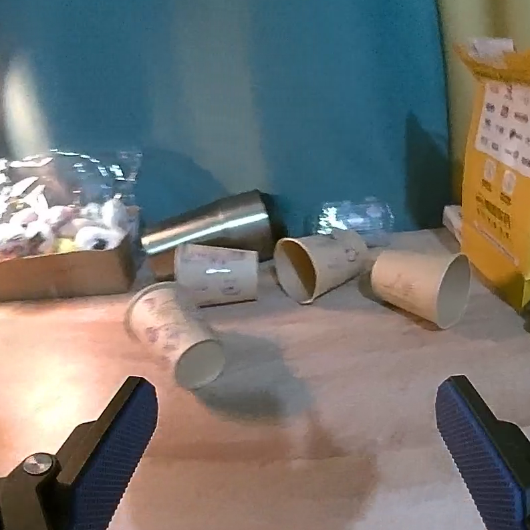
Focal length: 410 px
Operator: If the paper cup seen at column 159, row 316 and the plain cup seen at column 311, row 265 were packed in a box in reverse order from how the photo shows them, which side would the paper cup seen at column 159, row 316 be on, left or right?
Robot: Right
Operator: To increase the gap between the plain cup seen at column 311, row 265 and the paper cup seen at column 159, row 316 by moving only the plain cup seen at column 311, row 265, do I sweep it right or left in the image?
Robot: Right
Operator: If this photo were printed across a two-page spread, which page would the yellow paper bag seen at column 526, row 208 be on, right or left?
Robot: Right
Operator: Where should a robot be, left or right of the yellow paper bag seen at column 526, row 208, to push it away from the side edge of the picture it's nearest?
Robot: Right
